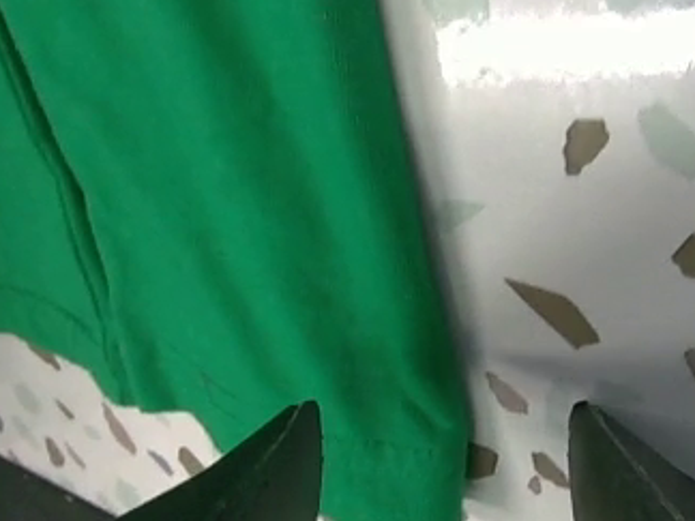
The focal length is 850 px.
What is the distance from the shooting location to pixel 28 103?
0.677ft

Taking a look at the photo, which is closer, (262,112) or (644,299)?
(644,299)

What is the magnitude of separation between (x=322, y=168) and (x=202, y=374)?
8.0cm

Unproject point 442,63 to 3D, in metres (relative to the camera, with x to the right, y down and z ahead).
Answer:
(0.015, -0.030, 0.131)

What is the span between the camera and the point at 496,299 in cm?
14.6

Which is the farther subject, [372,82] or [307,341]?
[307,341]

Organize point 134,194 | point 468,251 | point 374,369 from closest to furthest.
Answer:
1. point 468,251
2. point 374,369
3. point 134,194

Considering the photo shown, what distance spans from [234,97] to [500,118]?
0.051 metres

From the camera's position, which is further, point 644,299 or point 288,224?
point 288,224

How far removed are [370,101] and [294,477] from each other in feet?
0.195

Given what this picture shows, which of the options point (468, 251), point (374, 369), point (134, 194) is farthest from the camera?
point (134, 194)

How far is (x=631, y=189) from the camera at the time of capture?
0.387ft

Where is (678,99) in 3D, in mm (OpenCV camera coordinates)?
(43, -21, 107)

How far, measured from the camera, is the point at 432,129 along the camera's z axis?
0.138m

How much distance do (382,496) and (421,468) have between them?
1.4 centimetres

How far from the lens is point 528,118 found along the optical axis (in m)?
0.125

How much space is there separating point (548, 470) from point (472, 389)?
0.070 feet

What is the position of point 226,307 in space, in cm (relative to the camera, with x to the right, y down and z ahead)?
(-2.6, 1.1, 18.9)

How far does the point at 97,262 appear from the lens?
22.1 centimetres

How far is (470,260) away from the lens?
14.6 centimetres

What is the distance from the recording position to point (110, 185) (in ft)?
0.653

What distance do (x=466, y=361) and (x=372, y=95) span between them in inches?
2.11

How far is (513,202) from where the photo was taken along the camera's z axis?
13.4cm
